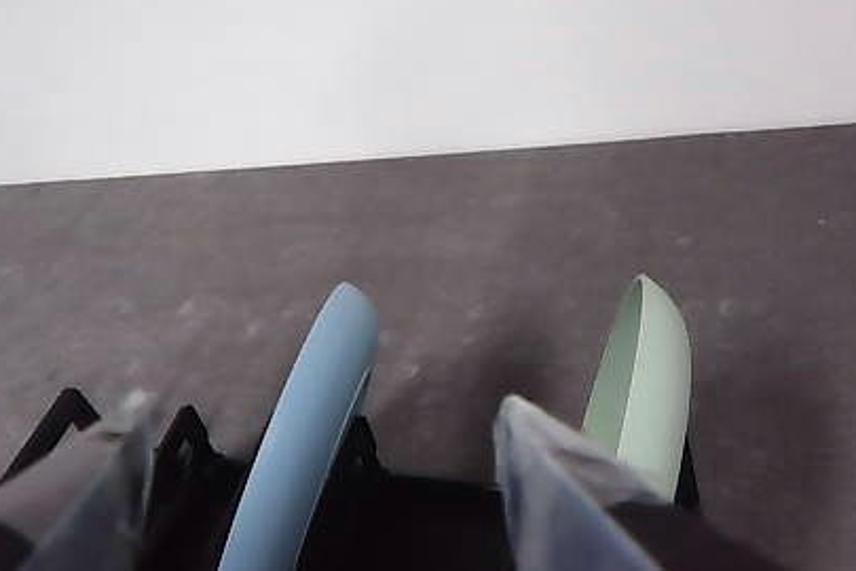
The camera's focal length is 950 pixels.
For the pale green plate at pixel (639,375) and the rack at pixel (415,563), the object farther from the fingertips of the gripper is the rack.
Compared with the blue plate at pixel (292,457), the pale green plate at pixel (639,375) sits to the right in the photo.
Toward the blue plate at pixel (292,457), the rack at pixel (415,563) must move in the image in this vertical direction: up.
